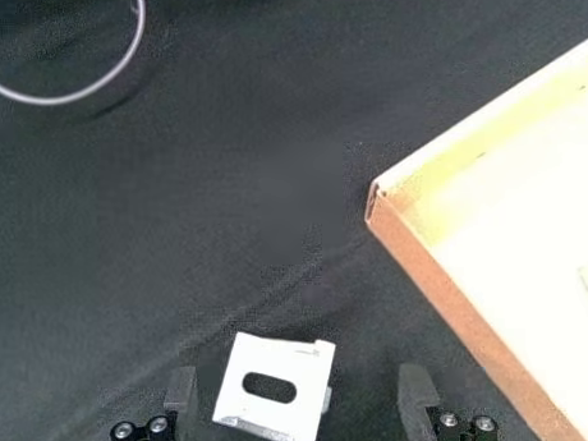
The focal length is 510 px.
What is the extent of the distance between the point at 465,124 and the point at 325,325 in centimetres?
10.0

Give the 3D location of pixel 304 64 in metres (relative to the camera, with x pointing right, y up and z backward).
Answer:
(0.006, 0.083, -0.265)

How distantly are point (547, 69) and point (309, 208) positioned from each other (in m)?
0.115

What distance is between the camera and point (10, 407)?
0.663 ft

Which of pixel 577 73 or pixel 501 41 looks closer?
pixel 577 73

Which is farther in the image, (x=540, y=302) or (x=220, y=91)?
(x=220, y=91)

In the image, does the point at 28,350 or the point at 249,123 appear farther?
the point at 249,123

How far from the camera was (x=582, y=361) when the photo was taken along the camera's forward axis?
208 mm

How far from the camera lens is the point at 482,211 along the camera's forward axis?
232 mm

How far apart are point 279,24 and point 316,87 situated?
47 millimetres

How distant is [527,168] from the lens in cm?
23.9

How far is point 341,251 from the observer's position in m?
0.227

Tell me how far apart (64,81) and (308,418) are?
21.5 centimetres

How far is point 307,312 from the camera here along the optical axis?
21.7 cm

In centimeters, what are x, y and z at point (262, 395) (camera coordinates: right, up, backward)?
(-1.3, -7.1, -20.5)

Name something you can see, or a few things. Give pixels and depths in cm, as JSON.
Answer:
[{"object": "angle iron", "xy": [274, 390], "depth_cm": 20.6}]

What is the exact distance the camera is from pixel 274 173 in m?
0.241

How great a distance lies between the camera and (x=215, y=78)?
0.262 meters
